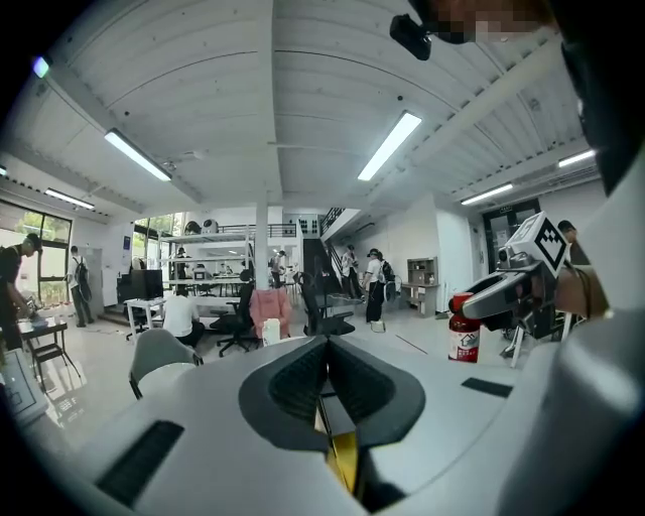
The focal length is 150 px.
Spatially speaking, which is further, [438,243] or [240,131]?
[438,243]

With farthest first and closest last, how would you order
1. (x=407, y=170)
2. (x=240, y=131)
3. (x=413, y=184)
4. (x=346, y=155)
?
(x=413, y=184) → (x=407, y=170) → (x=346, y=155) → (x=240, y=131)

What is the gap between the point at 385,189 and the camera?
9.082ft

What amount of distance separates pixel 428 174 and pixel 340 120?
80.09 inches

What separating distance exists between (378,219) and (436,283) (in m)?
2.75

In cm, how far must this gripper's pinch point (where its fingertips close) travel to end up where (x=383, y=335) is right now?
282.6

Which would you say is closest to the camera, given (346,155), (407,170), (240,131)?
(240,131)

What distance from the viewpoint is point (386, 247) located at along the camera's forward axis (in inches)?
179.06

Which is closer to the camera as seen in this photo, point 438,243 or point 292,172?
point 292,172

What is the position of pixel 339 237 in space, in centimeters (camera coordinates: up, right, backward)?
(79.3, 47.9, -525.1)

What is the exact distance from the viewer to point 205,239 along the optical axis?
2564 mm

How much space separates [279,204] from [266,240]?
0.84 metres

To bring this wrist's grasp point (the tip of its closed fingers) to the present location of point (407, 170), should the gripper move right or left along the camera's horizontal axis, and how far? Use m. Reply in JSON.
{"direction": "right", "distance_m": 1.443}

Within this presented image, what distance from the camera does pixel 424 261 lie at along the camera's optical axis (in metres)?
3.24

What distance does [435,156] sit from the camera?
184.4 centimetres

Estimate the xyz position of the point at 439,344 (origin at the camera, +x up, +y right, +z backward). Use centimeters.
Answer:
(-127.8, 173.5, -182.1)

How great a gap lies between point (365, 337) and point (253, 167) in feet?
11.21

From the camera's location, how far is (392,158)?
205.1 centimetres

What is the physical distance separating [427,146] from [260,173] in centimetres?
266.1

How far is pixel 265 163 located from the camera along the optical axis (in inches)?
81.76

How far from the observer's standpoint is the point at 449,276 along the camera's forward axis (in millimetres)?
2902

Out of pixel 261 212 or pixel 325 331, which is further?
pixel 261 212

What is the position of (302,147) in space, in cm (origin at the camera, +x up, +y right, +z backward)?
(133.4, -26.6, -155.9)

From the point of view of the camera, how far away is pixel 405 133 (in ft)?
3.77

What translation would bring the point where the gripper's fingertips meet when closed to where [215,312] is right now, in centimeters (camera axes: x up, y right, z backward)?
(-63.5, -143.9, -156.6)

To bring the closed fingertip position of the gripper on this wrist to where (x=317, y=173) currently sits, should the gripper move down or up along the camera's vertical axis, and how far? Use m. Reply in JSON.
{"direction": "up", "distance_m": 1.593}

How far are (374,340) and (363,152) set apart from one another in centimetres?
292.3
